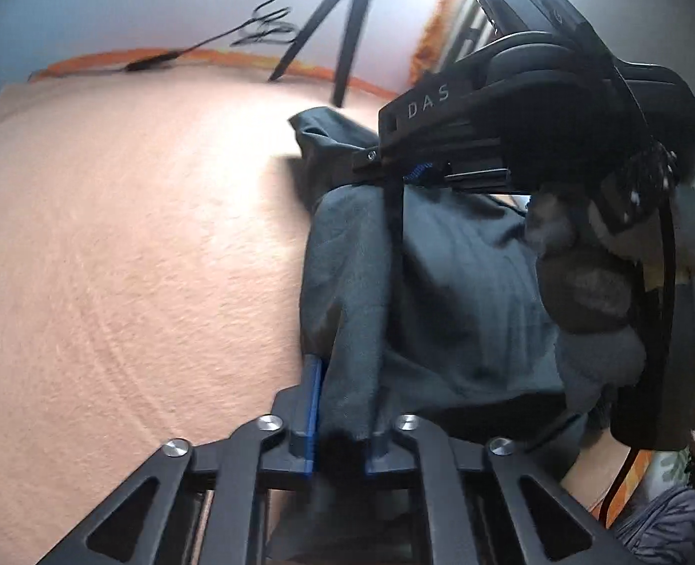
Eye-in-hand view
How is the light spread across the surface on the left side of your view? It is uneven, with a bright patch near the upper middle and softer light elsewhere.
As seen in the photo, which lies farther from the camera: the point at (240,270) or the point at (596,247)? The point at (240,270)
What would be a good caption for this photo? A black gripper holds dark grey fabric over a peach-coloured surface, with a second black gripping device beside it.
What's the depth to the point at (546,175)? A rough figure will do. 3 inches
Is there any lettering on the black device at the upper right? Yes, it reads DAS.
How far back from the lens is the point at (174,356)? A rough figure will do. 5 inches
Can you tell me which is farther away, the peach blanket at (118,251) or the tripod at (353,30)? The tripod
